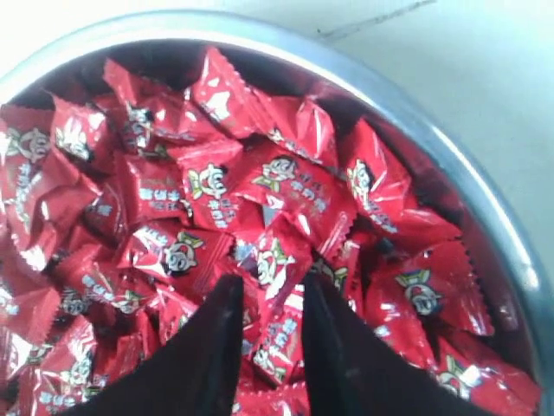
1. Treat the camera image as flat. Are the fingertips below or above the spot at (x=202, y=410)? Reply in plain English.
The fingertips appear above the spot at (x=202, y=410) in the camera image.
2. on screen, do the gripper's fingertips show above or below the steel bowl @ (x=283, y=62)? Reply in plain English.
The gripper's fingertips appear below the steel bowl @ (x=283, y=62) in the photo.
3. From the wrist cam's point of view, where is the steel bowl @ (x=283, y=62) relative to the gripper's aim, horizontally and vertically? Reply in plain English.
Go 0.3 cm to the right and 6.3 cm up.
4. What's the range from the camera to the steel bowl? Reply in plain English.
12.0 cm.
